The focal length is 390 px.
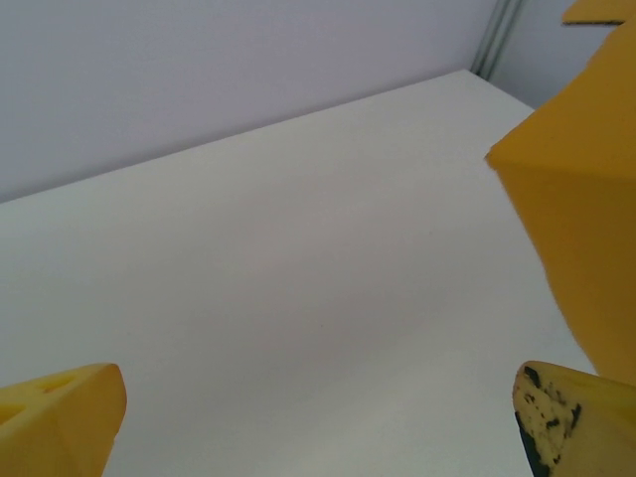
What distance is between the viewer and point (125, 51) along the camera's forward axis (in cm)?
39.1

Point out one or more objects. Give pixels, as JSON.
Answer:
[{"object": "box", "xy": [586, 219]}]

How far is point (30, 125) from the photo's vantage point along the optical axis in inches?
15.25

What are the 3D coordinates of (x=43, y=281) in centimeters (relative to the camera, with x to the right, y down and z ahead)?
(-24.9, 3.9, 35.3)

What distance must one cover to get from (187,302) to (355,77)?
428 millimetres

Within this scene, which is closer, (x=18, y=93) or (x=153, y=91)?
(x=18, y=93)

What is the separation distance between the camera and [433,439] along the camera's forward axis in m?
0.29

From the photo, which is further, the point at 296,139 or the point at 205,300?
the point at 296,139

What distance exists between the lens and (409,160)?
527mm

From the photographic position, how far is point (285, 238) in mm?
415

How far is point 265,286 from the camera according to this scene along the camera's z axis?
0.37 meters

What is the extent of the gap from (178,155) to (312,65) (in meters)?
0.22

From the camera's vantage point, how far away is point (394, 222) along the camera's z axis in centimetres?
44.6

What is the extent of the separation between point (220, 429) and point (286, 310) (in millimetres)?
113

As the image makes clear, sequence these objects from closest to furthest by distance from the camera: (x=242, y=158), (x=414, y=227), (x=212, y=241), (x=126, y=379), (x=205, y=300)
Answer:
(x=126, y=379) → (x=205, y=300) → (x=212, y=241) → (x=414, y=227) → (x=242, y=158)

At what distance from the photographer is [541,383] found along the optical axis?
0.269 ft

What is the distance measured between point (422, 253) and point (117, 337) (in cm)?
30.3

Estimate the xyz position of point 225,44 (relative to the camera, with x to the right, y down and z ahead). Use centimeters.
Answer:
(-10.3, -22.4, 44.6)
